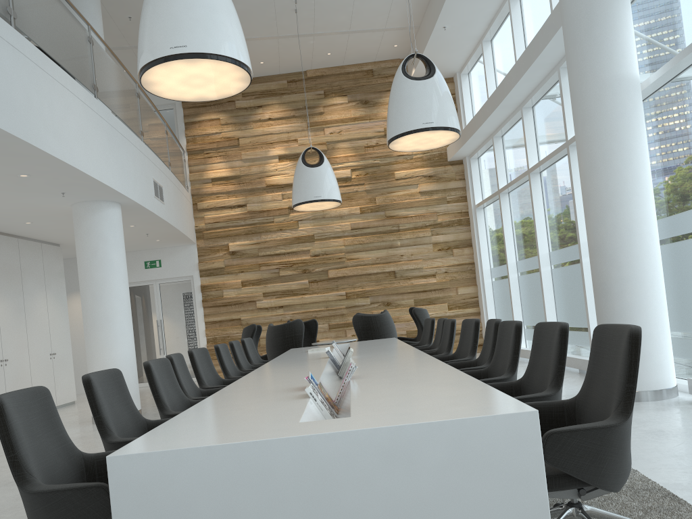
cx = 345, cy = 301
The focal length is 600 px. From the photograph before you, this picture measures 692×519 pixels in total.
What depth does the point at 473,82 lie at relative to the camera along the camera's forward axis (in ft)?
41.9

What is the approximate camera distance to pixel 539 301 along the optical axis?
10.4m

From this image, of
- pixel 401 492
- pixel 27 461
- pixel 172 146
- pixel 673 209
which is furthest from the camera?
pixel 172 146

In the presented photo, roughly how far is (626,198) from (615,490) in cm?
419

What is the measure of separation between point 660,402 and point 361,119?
9577 millimetres

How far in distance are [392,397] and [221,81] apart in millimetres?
3219

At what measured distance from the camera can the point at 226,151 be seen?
13.5 metres

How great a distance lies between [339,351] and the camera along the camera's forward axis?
7563mm

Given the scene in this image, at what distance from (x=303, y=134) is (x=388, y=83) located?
7.26ft

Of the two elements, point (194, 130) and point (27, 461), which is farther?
point (194, 130)

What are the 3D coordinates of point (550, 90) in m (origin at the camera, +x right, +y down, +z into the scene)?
(3.10, -3.19, 9.08)

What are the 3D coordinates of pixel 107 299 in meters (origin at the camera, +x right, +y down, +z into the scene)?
(-3.31, -0.03, 8.33)

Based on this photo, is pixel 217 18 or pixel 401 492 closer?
pixel 401 492

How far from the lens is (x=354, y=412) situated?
2.43 m

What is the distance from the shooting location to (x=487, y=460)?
81.2 inches

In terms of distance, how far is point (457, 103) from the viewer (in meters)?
13.2

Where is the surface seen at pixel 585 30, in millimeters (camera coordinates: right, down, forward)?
(2367, -2671, 5922)

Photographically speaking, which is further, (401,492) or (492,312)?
(492,312)

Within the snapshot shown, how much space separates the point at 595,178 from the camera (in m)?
5.95

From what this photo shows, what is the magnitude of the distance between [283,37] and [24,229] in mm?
6016

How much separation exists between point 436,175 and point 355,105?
240 cm

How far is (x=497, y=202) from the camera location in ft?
39.6

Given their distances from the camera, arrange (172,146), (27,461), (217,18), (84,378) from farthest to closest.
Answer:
(172,146), (217,18), (84,378), (27,461)
